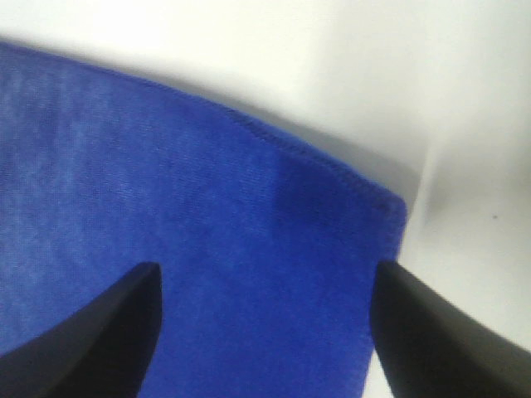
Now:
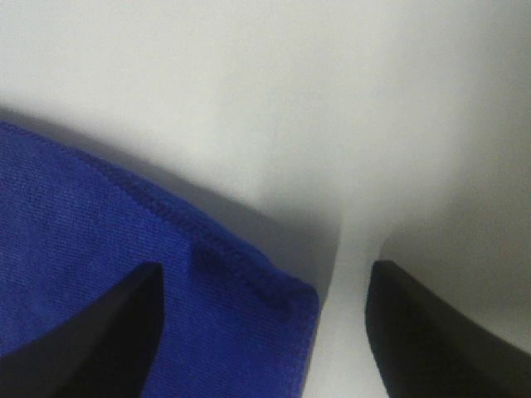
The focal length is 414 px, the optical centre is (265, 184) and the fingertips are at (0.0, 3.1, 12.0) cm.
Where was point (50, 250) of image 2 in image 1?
[174, 184]
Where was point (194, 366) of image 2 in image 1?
[294, 275]
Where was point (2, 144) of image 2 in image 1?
[132, 98]
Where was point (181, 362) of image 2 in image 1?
[281, 272]
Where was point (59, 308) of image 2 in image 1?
[181, 232]
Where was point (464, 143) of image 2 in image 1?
out of view
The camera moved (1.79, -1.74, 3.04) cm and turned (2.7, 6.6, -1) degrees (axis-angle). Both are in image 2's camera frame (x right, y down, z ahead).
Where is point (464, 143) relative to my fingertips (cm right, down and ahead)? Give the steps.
Same point in image 1: out of view, so can't triangulate
Depth by eye ~ 12.3 cm
Right of the camera = (x - centre x) * depth / focal length = (464 - 265) * 12.3 / 414 = 5.9 cm
Down from the camera = (y - centre y) * depth / focal length = (143 - 184) * 12.3 / 414 = -1.2 cm
From the fingertips = (right, down, depth) - fingertips = (5.9, -1.2, 12.3) - (0.0, 3.1, 12.0) = (5.9, -4.3, 0.3) cm
Would closing now pinch that exact spot? no
